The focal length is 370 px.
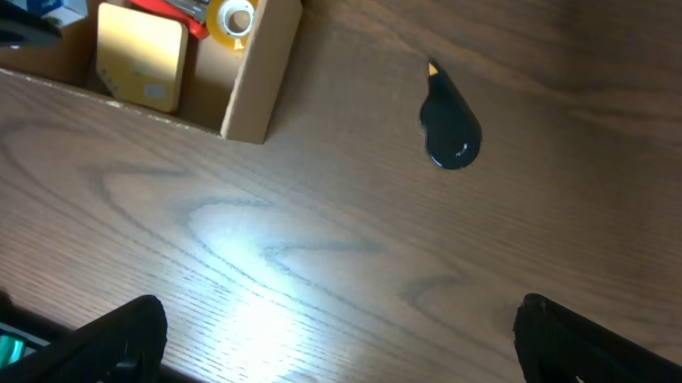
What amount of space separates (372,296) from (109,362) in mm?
301

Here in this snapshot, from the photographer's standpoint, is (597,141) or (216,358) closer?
(597,141)

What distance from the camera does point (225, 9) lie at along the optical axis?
0.32 metres

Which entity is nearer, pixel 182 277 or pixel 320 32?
pixel 320 32

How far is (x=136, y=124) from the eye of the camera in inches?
13.96

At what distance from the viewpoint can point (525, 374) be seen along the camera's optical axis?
89 millimetres

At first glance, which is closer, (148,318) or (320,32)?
(148,318)

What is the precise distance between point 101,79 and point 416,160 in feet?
1.03

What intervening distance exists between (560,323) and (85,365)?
3.72 inches

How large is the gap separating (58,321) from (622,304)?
564mm

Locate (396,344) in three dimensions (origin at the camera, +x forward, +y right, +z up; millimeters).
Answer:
(361, 54, -150)

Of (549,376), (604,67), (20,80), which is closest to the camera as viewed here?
(549,376)

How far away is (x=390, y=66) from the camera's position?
34.0cm

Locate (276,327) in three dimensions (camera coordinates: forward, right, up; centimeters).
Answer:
(36.6, -6.4, -13.6)

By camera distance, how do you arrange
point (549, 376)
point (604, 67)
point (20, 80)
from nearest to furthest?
1. point (549, 376)
2. point (604, 67)
3. point (20, 80)

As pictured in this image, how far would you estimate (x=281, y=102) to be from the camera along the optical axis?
0.35 metres

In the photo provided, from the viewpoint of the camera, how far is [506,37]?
333 millimetres

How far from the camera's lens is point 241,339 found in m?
0.37

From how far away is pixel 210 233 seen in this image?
361 millimetres

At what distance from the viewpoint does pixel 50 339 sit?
365mm

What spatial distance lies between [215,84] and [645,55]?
391 mm

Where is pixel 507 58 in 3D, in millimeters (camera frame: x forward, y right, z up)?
(334, 151, 122)

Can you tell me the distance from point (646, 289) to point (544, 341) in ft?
1.20
